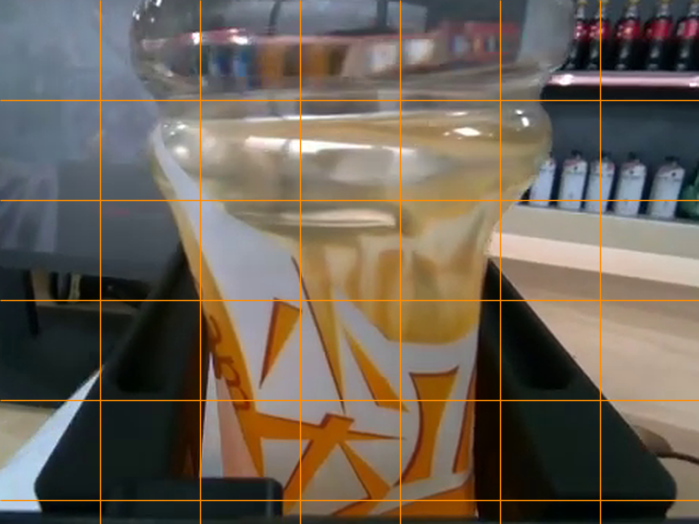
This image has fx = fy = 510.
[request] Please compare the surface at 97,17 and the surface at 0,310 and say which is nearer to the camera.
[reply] surface at 97,17
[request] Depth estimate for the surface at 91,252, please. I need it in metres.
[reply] 0.440
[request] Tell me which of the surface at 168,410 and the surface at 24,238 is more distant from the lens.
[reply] surface at 24,238
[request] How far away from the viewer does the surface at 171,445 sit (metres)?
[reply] 0.068
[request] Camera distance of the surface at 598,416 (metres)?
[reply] 0.079
